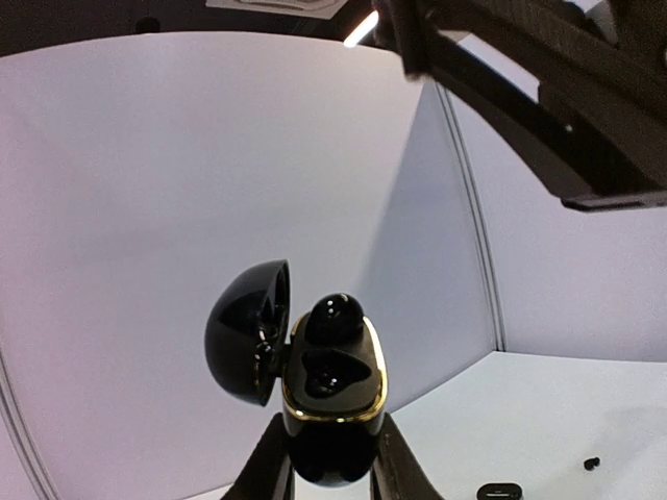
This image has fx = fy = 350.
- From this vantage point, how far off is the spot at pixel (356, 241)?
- 78.1cm
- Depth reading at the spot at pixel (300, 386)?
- 6.7cm
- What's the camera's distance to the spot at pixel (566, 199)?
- 9.2cm
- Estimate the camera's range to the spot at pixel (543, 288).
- 84.6cm
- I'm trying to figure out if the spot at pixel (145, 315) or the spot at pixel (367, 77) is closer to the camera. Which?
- The spot at pixel (145, 315)
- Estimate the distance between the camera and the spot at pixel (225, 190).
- 64.9cm
